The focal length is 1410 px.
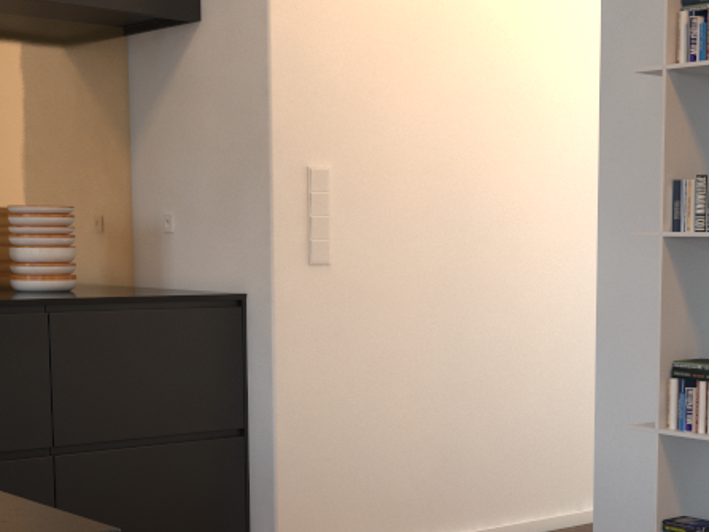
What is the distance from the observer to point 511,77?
4885mm

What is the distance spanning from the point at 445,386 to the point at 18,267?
55.4 inches

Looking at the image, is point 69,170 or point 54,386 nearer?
point 54,386

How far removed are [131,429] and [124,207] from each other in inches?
40.7

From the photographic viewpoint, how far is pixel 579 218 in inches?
201

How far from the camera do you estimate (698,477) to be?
287 cm

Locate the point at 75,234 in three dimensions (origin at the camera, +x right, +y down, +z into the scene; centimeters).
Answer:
(-92, -10, 486)

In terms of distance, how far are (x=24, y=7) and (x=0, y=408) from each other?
133 centimetres

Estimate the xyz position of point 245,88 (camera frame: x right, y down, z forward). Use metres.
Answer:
(-0.32, -0.53, 4.40)

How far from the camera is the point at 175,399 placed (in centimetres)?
428

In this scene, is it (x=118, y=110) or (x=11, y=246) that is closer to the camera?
(x=11, y=246)

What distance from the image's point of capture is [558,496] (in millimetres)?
5065

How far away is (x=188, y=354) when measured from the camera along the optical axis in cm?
431

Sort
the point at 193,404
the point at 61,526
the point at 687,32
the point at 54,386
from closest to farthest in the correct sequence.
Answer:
the point at 61,526 < the point at 687,32 < the point at 54,386 < the point at 193,404

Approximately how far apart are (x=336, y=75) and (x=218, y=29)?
392 millimetres

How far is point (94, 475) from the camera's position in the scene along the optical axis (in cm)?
413

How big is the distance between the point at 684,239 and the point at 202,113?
2.16 meters

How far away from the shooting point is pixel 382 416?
457 cm

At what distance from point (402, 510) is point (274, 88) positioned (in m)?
1.42

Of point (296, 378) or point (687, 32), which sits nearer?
point (687, 32)

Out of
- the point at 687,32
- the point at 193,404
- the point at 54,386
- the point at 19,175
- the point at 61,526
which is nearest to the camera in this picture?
the point at 61,526

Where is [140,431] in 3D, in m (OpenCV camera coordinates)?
(-0.63, 0.49, 4.21)

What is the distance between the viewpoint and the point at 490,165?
4833 mm
